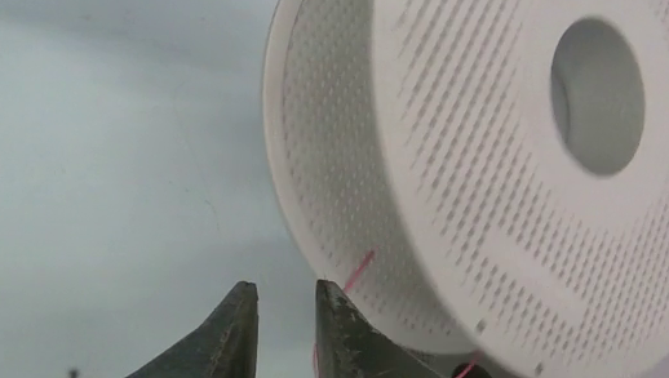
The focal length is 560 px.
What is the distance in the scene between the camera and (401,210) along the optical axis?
0.148 meters

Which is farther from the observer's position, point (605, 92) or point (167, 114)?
point (167, 114)

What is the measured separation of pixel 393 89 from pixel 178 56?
0.432 m

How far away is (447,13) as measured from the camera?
0.161 meters

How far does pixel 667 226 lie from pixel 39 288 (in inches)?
13.43

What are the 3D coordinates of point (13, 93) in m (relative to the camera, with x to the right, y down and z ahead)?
(-0.245, -0.073, 0.408)

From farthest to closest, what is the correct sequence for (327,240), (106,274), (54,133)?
1. (54,133)
2. (106,274)
3. (327,240)

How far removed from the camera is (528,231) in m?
0.175

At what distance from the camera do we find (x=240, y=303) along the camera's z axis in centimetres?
12.1

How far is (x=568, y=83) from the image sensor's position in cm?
22.4

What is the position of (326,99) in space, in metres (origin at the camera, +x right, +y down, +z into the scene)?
(-0.003, -0.031, 0.197)

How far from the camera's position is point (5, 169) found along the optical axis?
14.60 inches

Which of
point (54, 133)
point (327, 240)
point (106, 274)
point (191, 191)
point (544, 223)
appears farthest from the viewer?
point (191, 191)

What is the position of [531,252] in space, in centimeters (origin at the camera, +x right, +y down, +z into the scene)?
(6.0, 2.0, 17.5)

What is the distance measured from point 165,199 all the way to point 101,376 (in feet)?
0.495

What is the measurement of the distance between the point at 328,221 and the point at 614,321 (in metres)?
0.104

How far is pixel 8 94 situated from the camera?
40.4cm

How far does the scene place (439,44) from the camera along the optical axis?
15.8 centimetres

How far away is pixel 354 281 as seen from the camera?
0.208 metres

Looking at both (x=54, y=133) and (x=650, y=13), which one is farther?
(x=54, y=133)

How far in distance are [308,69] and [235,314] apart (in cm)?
11.1

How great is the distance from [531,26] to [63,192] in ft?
1.091

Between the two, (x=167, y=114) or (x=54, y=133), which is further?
(x=167, y=114)
